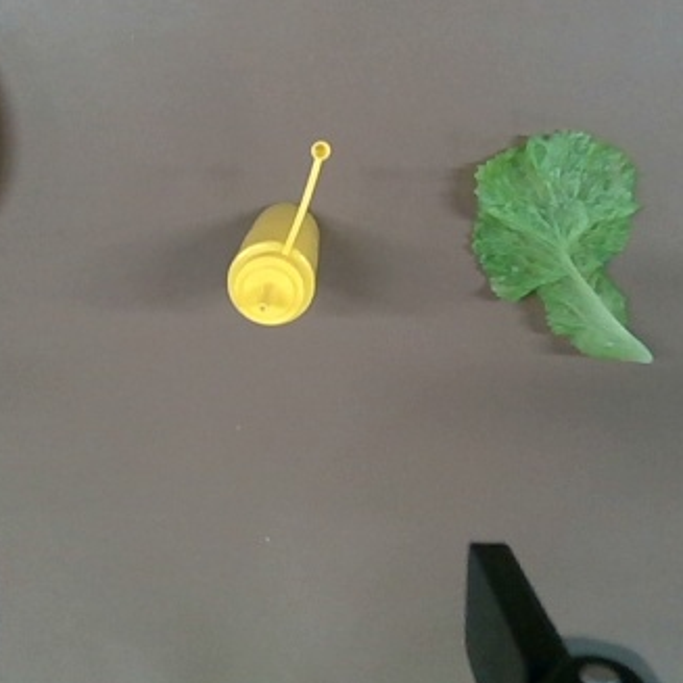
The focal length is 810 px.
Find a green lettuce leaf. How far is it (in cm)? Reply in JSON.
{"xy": [558, 205], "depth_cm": 54.2}
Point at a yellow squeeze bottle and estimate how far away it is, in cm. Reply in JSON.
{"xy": [270, 283], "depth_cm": 42.6}
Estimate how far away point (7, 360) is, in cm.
60.7
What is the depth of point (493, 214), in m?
0.543
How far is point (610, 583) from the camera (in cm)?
63.0
